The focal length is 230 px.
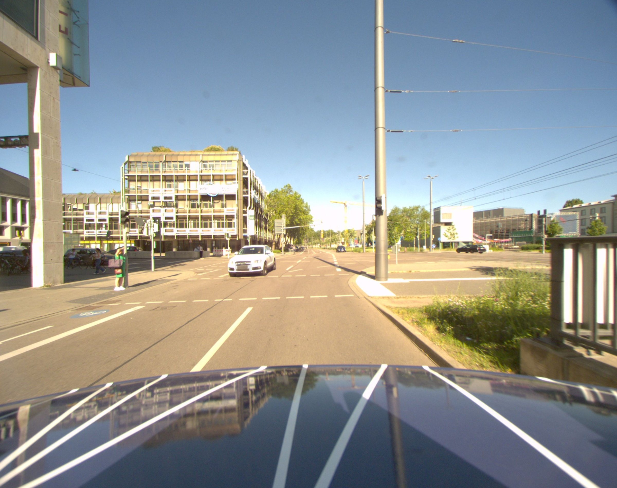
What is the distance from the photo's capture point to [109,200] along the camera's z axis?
50143 millimetres

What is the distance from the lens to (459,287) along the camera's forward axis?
7.95 m

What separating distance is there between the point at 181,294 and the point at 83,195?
2444 inches

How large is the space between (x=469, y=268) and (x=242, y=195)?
4369 cm

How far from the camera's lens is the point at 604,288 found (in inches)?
84.7

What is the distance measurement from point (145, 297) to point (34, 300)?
3251 mm

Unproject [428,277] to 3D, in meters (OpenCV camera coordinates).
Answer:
(5.21, 1.48, 10.24)

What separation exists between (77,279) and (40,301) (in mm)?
6639

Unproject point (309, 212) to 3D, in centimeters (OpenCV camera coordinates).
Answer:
(12, -944, 7174)

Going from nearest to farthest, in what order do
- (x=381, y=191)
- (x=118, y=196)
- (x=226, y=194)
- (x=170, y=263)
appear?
(x=381, y=191), (x=170, y=263), (x=226, y=194), (x=118, y=196)

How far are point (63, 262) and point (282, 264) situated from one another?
1353cm

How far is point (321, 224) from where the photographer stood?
4459 centimetres

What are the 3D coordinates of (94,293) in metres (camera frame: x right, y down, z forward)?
(-8.23, 1.92, 8.86)

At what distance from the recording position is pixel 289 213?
54882 millimetres

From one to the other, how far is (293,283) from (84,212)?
62.8 meters

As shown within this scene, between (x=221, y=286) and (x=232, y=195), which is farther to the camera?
(x=232, y=195)

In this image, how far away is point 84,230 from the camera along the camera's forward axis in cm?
4893

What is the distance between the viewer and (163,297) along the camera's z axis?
8.34 m

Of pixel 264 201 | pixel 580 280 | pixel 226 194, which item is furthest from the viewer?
pixel 264 201

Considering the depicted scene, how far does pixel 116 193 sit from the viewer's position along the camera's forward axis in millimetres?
54636

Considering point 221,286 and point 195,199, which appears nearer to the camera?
point 221,286

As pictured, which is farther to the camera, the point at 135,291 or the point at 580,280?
the point at 135,291

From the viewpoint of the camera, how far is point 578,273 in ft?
6.82
